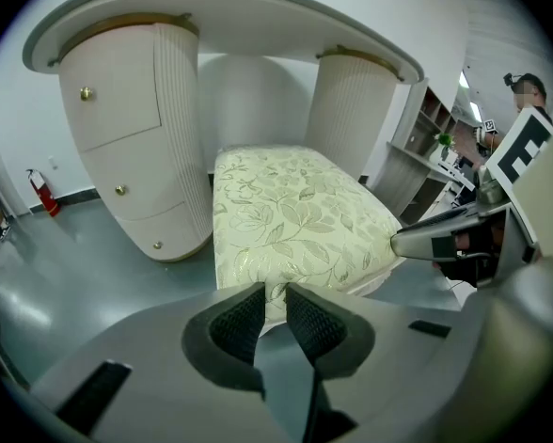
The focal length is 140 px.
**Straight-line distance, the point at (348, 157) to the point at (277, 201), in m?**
0.433 m

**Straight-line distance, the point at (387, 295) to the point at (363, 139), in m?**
0.671 m

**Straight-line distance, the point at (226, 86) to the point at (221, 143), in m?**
0.298 m

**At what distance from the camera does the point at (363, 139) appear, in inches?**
15.4 in

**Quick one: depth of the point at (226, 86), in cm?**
48.3 cm

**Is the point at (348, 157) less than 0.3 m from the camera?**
No

